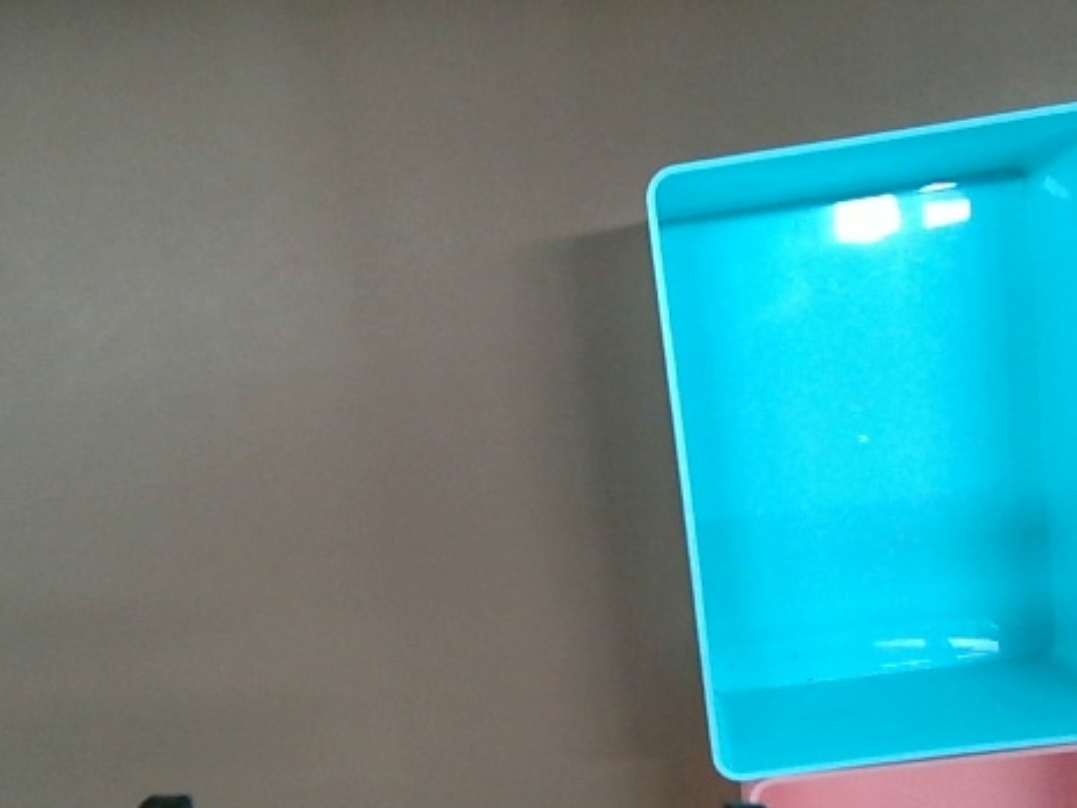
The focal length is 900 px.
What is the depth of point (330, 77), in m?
0.535
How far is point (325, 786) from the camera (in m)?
0.600
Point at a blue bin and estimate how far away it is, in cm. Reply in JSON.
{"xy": [913, 318], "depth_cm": 53.7}
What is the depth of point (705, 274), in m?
0.540
